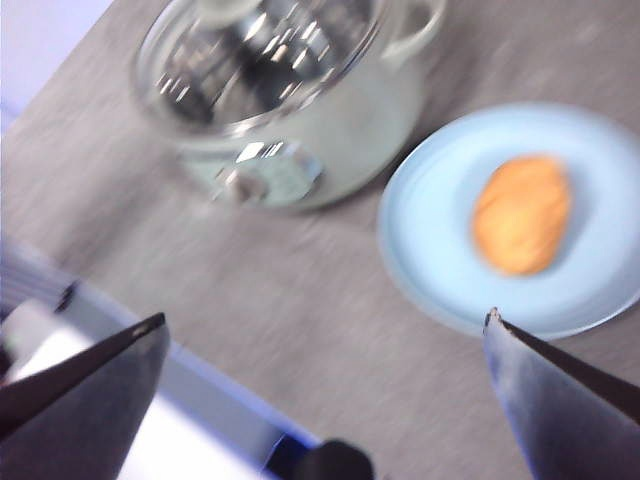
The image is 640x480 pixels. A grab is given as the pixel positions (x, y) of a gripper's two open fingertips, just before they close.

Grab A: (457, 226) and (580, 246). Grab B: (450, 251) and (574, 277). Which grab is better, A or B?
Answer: A

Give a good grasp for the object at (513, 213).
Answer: [[465, 204], [581, 236]]

